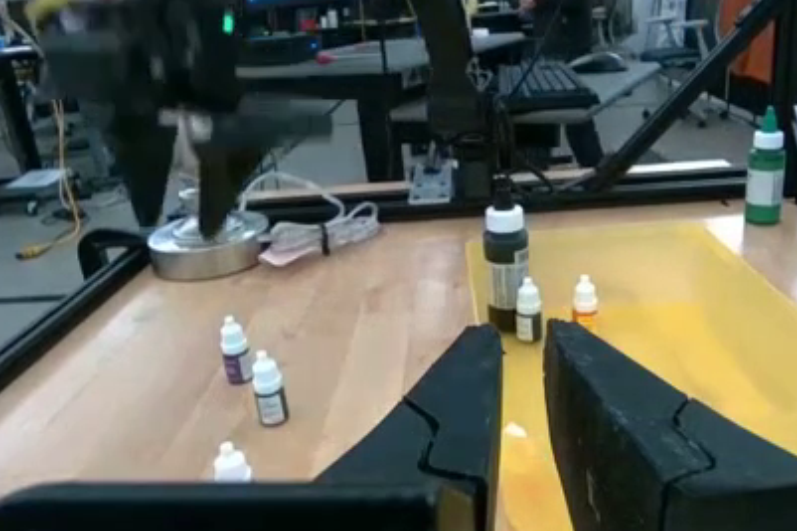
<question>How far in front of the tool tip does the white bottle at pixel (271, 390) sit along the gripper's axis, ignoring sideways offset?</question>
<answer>about 245 mm</answer>
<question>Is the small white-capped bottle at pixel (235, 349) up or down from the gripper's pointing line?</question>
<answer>down</answer>
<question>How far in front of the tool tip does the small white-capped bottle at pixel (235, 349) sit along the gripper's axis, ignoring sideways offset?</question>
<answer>about 294 mm</answer>
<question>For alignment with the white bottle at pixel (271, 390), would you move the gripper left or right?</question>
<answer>left</answer>
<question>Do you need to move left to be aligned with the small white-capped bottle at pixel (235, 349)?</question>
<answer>yes</answer>
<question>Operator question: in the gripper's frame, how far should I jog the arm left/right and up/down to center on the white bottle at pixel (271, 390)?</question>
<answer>left: 126 mm, then down: 179 mm</answer>
